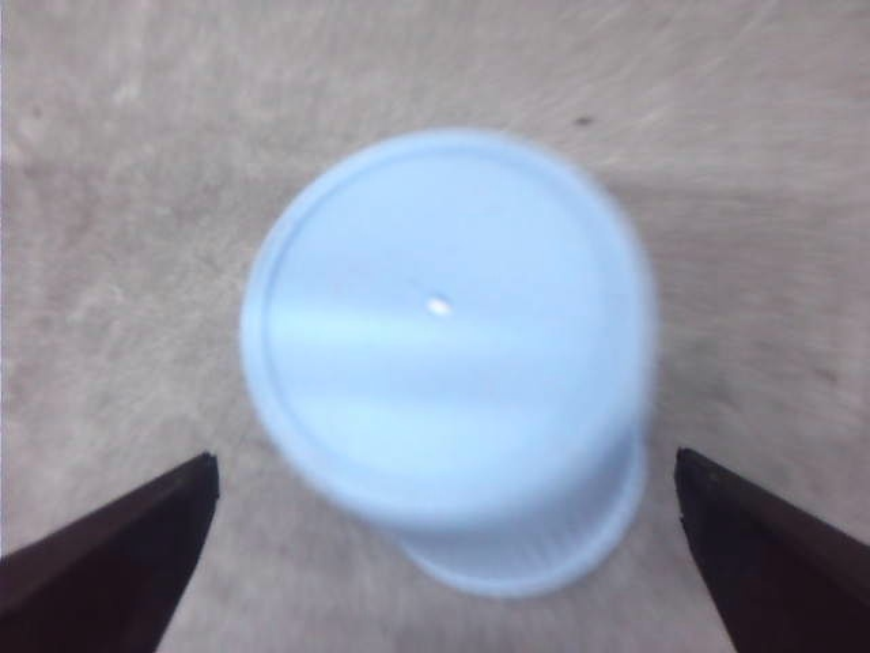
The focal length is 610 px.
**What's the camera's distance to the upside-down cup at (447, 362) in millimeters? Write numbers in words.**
Eighty millimetres

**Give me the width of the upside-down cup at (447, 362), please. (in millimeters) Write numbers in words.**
Fifty-five millimetres

